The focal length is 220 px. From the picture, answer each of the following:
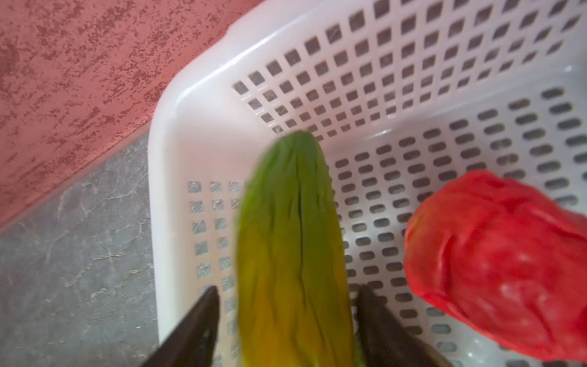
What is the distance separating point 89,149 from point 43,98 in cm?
12.2

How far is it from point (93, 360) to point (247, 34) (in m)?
0.41

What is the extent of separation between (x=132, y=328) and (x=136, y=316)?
1.5 centimetres

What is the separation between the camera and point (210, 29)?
0.682 feet

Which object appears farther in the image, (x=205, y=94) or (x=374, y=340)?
(x=205, y=94)

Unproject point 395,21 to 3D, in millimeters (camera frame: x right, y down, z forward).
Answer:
(45, -67, 96)

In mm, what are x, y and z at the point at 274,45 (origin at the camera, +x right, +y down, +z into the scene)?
(-9, -59, 97)

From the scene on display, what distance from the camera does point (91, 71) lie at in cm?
20.4

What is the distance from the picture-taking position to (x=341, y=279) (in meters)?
0.10

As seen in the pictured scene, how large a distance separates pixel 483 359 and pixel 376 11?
187 mm

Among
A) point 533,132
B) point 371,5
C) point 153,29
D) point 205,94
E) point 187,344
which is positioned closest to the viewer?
point 187,344

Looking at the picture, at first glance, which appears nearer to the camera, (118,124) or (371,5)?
(371,5)

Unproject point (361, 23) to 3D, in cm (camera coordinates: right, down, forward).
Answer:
(2.9, -6.6, 9.4)

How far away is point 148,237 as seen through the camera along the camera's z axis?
26.2cm

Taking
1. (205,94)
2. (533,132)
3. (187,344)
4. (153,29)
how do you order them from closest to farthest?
(187,344)
(205,94)
(533,132)
(153,29)

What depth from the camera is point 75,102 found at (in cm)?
23.1

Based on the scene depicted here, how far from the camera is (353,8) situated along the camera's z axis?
0.289 ft

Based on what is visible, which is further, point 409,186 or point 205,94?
point 409,186

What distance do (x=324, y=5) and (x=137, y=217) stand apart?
0.982 ft

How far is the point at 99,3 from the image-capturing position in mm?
157

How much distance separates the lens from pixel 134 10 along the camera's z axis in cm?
17.0

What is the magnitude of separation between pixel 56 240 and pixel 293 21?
480 mm

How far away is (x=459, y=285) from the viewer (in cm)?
9.2
